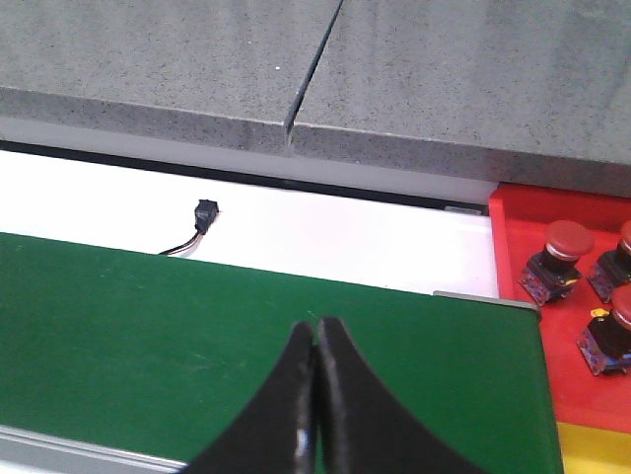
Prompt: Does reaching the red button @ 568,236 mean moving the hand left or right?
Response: right

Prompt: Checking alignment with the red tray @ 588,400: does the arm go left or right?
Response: right

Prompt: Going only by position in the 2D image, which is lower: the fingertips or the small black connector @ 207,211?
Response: The fingertips

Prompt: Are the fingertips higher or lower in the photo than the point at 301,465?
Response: Higher

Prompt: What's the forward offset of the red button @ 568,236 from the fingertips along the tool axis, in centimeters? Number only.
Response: 27.6

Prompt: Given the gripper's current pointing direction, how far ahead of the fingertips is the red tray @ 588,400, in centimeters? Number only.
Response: 21.5

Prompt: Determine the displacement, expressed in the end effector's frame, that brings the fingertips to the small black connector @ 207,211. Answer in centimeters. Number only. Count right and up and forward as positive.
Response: (-11.7, -9.5, 38.6)

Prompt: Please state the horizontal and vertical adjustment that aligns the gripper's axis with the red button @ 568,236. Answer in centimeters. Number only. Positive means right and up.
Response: (20.5, -7.8)

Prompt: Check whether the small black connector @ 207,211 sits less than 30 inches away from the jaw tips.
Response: Yes

